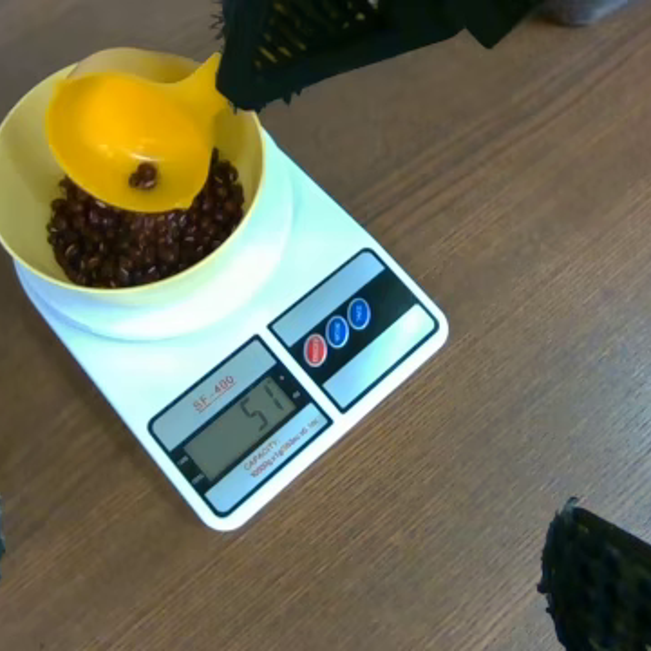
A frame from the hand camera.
Measured from the fingertips, the pale yellow bowl at (20, 172) is 22.8 centimeters away.
Measured from the fingertips, the yellow scoop at (129, 120) is 18.6 centimeters away.
Measured from the fingertips, the white scale at (237, 373) is 18.5 centimeters away.
